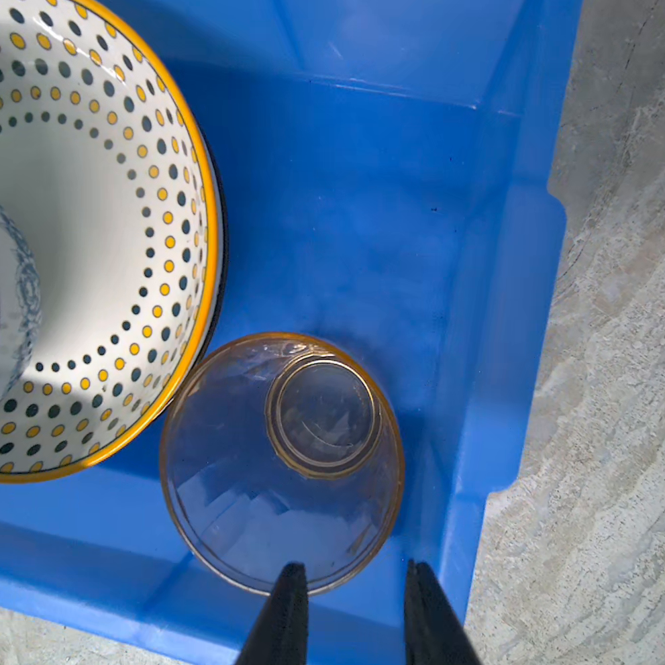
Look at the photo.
Operator: To reach the orange-rimmed cup, what x, y, z offset in inches should be added to the fingertip position? Axes are the camera's: x forward, y right, z down.
Robot: 2.3, -0.9, -0.3
